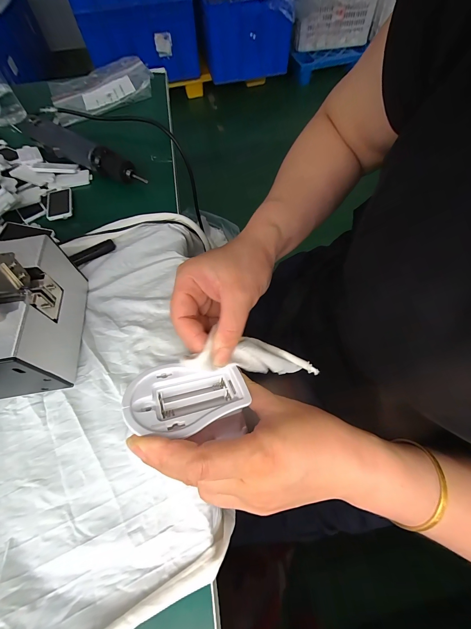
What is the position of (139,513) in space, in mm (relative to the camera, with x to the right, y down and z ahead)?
(-75, 156, 209)

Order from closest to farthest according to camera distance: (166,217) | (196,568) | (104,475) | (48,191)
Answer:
(196,568) < (104,475) < (166,217) < (48,191)

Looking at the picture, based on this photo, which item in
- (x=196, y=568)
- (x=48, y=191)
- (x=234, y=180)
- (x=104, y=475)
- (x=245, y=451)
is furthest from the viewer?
(x=234, y=180)

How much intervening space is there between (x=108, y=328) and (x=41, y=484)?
0.144 meters

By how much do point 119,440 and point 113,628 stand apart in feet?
0.372

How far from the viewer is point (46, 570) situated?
0.641 feet

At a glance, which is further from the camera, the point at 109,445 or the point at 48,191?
the point at 48,191

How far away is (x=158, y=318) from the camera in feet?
0.963

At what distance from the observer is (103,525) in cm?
20.6

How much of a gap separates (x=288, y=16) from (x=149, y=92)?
6.073ft

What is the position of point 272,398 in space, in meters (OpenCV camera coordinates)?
(0.030, 0.067, 0.214)

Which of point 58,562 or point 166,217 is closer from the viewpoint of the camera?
point 58,562

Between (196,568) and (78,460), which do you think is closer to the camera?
(196,568)

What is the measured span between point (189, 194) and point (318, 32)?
1.917 meters

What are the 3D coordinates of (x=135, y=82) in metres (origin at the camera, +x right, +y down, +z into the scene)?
(-0.189, -0.438, 0.505)

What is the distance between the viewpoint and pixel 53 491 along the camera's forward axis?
0.219 meters

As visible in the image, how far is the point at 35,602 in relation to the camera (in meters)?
0.184

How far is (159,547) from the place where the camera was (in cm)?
19.9

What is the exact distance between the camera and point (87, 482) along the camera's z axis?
222 mm

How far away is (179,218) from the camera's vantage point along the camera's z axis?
35.9cm

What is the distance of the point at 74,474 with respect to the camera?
0.739 ft

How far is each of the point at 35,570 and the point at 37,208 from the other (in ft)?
1.354

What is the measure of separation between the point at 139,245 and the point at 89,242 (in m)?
0.065
